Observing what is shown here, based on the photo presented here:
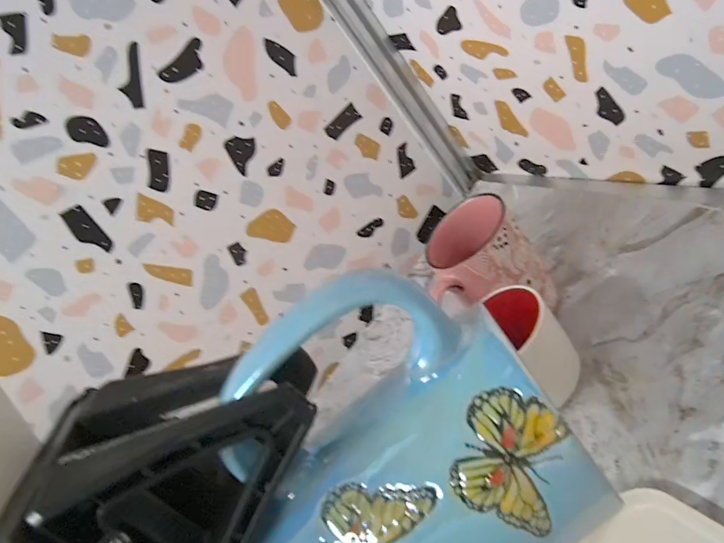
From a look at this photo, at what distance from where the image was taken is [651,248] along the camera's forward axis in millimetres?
534

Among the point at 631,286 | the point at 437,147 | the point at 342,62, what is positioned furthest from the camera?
the point at 437,147

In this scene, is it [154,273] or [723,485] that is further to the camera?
[154,273]

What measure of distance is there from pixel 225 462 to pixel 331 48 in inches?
26.38

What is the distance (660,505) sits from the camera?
1.220ft

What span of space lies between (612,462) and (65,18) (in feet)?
2.169

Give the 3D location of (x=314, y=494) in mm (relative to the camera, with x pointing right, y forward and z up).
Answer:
(-14, 180, -66)

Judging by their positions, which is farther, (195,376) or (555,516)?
(195,376)

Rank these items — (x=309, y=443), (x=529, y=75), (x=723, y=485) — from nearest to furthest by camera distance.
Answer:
(x=309, y=443)
(x=723, y=485)
(x=529, y=75)

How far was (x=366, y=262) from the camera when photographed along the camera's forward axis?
0.841 metres

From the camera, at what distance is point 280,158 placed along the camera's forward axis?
770 millimetres

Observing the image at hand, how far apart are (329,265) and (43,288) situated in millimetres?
338

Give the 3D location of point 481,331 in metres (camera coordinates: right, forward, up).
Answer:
(0.038, 0.177, -0.018)

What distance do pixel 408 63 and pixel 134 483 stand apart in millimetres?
695

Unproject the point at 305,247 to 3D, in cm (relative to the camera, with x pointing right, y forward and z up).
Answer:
(-7.2, 80.0, 2.6)

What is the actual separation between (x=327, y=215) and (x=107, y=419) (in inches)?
24.22

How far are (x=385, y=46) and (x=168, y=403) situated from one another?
0.662 metres

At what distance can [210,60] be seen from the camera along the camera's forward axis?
0.719 m

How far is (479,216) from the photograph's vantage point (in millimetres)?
554

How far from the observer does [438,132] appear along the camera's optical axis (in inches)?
32.70

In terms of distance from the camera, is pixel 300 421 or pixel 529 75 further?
pixel 529 75

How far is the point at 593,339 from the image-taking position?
51.2cm

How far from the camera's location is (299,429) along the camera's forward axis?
6.98 inches
